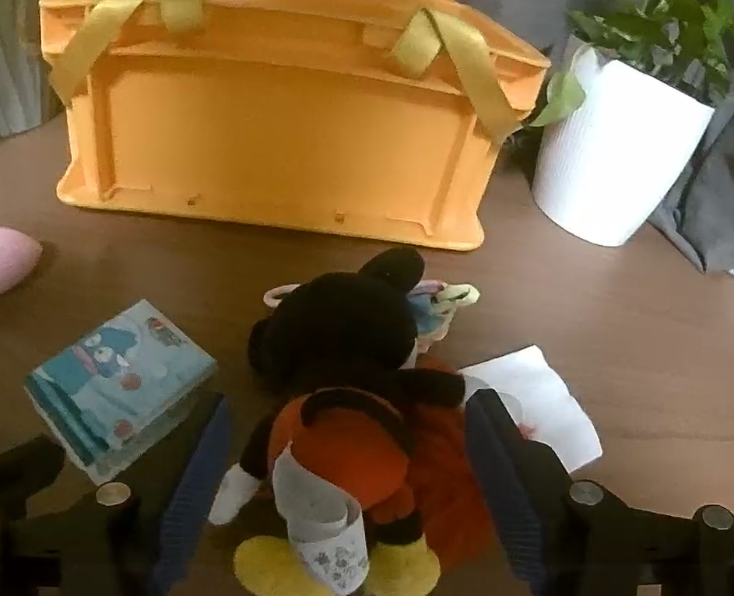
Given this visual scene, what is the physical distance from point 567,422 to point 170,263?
23.5cm

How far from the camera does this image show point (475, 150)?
10.73 inches

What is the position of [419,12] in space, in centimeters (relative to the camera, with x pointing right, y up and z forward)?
(2.6, 13.6, 20.1)

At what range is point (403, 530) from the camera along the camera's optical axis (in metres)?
0.132

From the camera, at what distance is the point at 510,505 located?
84 millimetres

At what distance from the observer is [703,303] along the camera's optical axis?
1.180 feet

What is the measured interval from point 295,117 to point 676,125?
0.905ft

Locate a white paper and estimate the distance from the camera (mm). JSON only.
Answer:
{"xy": [535, 394], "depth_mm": 240}

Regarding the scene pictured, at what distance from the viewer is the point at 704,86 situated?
295mm

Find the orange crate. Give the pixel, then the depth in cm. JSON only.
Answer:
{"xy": [275, 110], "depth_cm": 24.4}

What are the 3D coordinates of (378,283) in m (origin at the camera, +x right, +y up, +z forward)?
(0.005, 0.006, 0.193)

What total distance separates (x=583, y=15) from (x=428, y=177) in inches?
6.67

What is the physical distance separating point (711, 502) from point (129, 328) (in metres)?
0.324

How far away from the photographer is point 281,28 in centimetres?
20.6

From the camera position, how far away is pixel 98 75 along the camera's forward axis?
0.212 meters

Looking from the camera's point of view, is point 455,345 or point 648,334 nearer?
point 455,345

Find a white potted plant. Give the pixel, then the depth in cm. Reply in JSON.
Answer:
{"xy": [625, 141], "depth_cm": 30.9}

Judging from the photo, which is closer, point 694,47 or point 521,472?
point 521,472

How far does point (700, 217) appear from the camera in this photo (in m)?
0.404

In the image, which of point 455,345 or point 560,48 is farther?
point 560,48
